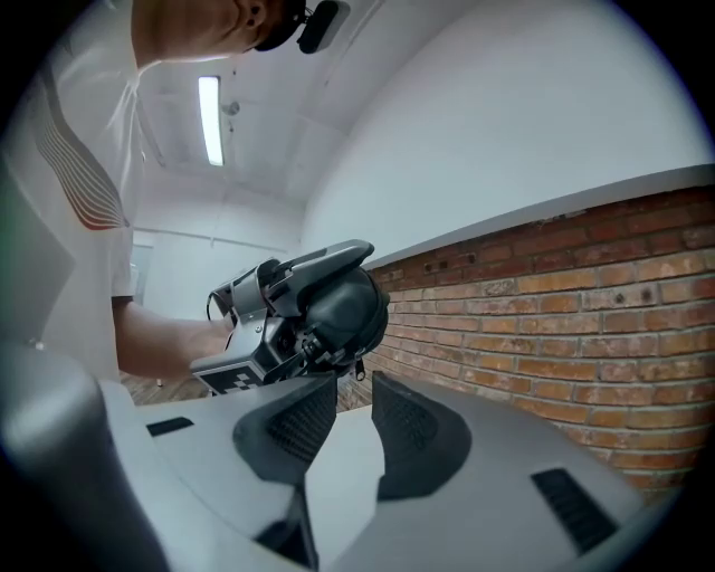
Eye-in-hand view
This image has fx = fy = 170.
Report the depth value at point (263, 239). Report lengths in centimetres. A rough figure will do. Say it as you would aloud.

two hundred fifty-three centimetres

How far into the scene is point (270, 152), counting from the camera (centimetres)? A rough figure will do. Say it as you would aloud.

one hundred seventy-five centimetres

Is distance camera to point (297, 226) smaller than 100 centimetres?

nope

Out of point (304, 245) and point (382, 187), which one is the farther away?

point (304, 245)

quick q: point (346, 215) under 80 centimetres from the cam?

nope

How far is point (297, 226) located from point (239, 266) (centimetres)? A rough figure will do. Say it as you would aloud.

one hundred twenty-two centimetres

